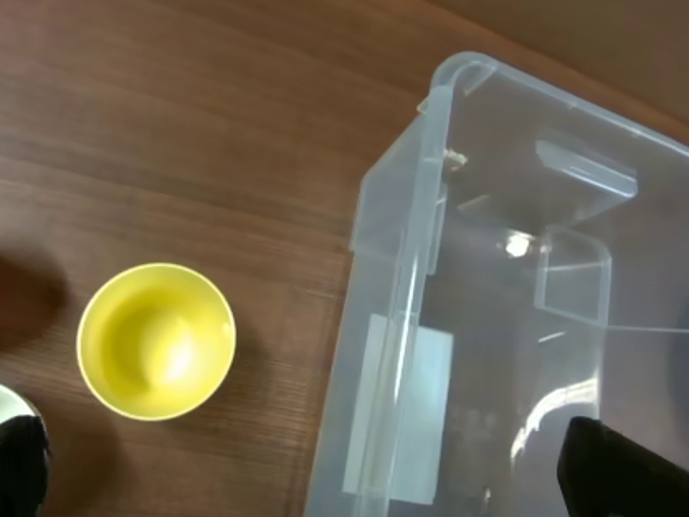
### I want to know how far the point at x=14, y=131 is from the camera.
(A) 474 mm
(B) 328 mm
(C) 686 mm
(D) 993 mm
(B) 328 mm

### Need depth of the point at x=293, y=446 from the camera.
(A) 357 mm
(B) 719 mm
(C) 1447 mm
(A) 357 mm

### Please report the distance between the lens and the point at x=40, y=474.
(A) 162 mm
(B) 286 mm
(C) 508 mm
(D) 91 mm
(D) 91 mm

